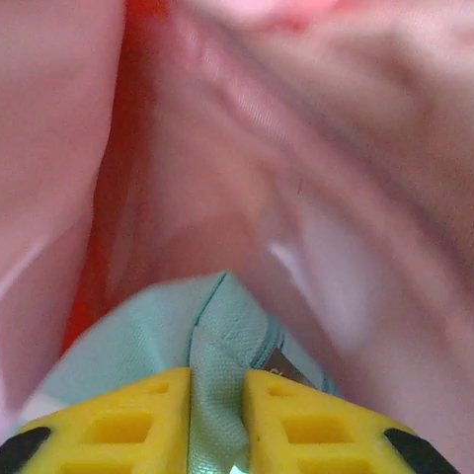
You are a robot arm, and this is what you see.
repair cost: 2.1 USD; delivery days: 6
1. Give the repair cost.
2.1 USD
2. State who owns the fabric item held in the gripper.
I can't tell from the photo who owns it.
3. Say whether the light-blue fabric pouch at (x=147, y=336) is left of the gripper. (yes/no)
Yes.
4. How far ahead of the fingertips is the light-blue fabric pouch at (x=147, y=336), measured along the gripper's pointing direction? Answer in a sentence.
The along-axis distance from the fingertips to the light-blue fabric pouch at (x=147, y=336) works out to 0.9 centimetres.
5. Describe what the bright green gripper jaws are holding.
The jaws are yellow, not green; they're holding teal fabric.
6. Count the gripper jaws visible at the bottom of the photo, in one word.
Two
